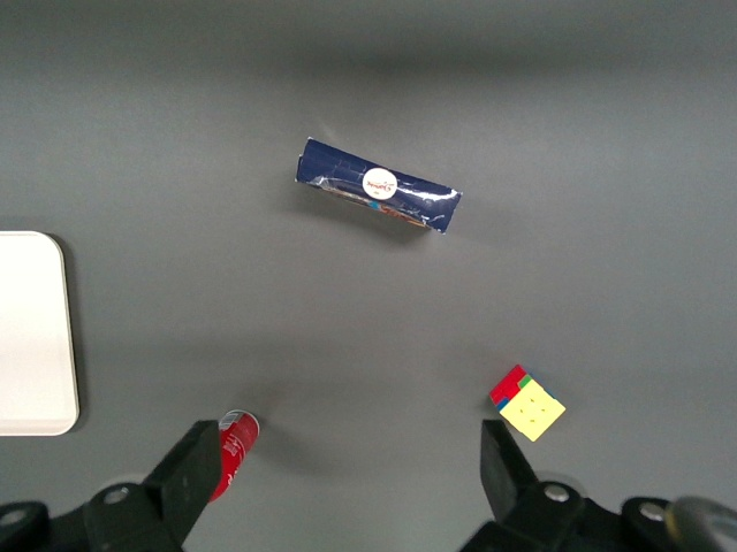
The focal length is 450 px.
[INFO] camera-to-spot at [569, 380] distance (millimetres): 572
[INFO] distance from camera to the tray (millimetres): 565
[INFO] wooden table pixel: no wooden table in this image
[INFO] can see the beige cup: no
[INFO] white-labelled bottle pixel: can't see any white-labelled bottle
